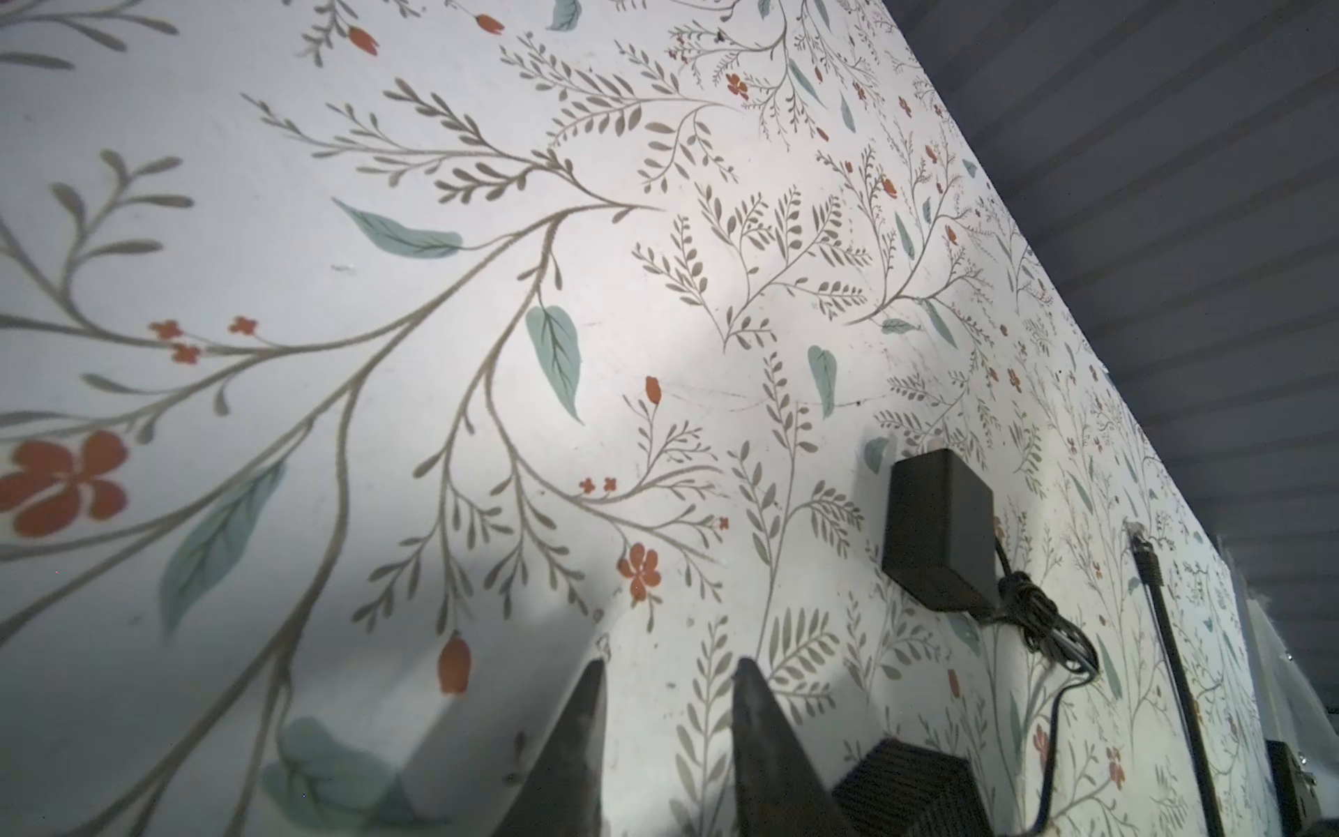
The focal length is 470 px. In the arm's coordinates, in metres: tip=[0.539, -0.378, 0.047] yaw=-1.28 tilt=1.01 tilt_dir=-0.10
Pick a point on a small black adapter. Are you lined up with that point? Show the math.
Small black adapter: pixel (941, 501)
Going straight down, the gripper lands at: (611, 683)
Offset right in the image ~ 0.126 m
Offset up in the image ~ 0.054 m
Image right, in the arm's axes = (cos(yaw), sin(yaw)) = (cos(-1.28), sin(-1.28)) = (0.287, -0.958)
Image up, in the arm's axes = (-sin(yaw), cos(yaw)) = (0.958, 0.287)
Move = offset right * image right + offset up * image up = 0.126 * (0.287, -0.958) + 0.054 * (0.958, 0.287) = (0.088, -0.105) m
Target = tip + move = (0.539, -0.378) + (0.088, -0.105) = (0.627, -0.483) m
Length of the move = sqrt(0.088**2 + (-0.105)**2) = 0.137 m
Lined up (within 0.02 m)? 0.137 >= 0.02, so no
